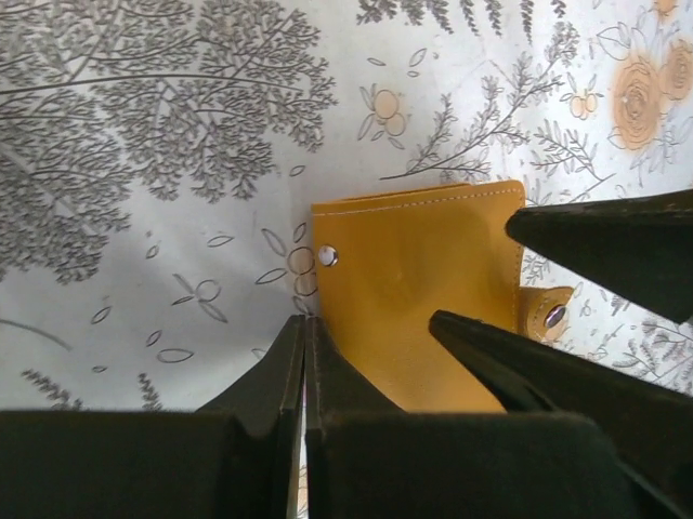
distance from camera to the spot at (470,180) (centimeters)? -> roughly 18.4 centimeters
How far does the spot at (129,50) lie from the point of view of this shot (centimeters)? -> roughly 11.6 centimeters
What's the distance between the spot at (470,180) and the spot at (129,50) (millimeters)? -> roughly 126 millimeters
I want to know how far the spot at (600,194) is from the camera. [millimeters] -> roughly 230 millimeters
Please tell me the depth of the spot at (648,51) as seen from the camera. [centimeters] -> roughly 23.8 centimeters
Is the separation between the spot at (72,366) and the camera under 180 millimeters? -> yep
